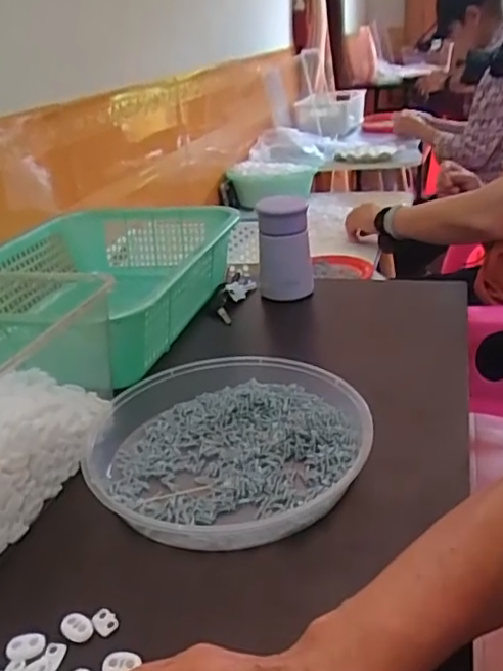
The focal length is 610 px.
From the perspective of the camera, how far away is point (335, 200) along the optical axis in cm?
159.6

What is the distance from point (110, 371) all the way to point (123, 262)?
0.404 meters

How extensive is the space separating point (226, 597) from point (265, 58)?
6.397ft

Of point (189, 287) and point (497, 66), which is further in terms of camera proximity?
point (497, 66)

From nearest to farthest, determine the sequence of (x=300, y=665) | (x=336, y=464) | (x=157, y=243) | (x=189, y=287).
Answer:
(x=300, y=665)
(x=336, y=464)
(x=189, y=287)
(x=157, y=243)

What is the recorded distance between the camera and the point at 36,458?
0.461m

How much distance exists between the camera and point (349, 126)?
2735 millimetres

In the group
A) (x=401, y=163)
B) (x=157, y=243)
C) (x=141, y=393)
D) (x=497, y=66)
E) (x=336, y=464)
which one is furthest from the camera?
(x=401, y=163)

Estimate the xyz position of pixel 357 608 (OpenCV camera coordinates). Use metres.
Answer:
(0.055, 0.141, 0.307)

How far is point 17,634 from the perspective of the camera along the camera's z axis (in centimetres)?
37.6

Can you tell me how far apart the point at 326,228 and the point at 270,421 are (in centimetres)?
96.0

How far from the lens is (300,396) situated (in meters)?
0.573

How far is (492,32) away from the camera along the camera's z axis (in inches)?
81.15

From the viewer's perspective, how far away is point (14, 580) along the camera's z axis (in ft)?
1.368

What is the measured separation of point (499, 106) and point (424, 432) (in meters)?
1.627

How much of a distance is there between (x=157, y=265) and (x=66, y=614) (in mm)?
650

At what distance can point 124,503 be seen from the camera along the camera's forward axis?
47.5 centimetres

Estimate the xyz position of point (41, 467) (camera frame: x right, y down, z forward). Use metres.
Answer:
(-0.163, 0.103, 0.469)

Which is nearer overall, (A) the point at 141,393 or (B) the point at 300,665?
(B) the point at 300,665

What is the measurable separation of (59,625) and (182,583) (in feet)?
0.263

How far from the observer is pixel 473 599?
0.310 meters

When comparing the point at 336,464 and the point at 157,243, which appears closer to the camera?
the point at 336,464

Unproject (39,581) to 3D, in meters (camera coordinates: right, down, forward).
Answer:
(-0.145, 0.169, 0.412)
